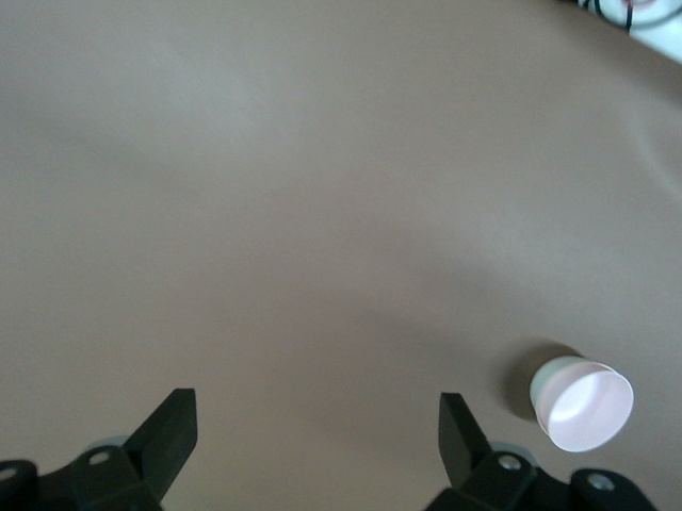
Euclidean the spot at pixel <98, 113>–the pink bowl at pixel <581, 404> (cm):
69.3
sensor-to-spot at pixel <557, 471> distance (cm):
58.3
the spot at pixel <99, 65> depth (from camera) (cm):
48.1
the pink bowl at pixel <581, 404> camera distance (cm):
51.6
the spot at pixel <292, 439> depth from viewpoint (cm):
57.3
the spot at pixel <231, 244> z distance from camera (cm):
52.2
